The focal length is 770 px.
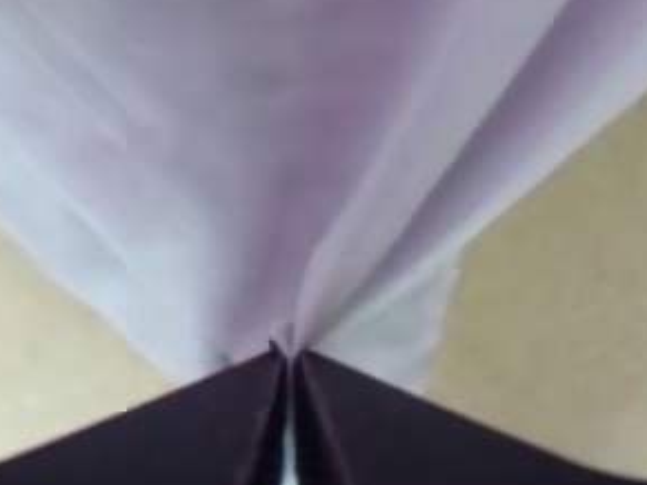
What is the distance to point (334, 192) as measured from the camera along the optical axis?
0.497ft

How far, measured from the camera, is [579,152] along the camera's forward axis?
163 millimetres

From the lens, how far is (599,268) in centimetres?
17.4

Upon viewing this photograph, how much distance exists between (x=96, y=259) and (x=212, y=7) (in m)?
0.05

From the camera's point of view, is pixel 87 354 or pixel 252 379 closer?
pixel 252 379

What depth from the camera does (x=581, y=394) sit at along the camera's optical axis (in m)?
0.18

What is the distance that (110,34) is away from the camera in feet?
0.42

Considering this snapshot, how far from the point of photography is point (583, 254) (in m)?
0.17

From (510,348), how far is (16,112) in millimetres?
117

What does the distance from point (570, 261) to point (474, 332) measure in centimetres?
2.8

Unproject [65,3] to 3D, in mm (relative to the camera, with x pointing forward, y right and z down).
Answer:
(123, -44, -41)

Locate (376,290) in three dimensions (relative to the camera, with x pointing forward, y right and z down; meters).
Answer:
(0.158, 0.011, 0.010)

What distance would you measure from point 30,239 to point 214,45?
4.9cm

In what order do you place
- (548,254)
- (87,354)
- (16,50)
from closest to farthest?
(16,50) → (87,354) → (548,254)

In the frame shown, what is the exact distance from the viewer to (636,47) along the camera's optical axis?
0.534ft

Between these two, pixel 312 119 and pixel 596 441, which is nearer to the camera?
pixel 312 119

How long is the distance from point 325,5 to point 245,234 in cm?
4.7

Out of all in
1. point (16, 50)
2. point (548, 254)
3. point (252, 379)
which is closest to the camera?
point (252, 379)

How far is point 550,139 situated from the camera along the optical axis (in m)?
0.16

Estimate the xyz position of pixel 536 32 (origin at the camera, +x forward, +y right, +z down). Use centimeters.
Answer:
(15.0, 4.4, -4.3)

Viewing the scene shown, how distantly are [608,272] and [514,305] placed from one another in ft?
0.09

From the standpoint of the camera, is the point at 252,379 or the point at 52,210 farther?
the point at 52,210

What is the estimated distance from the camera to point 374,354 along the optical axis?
0.530 feet
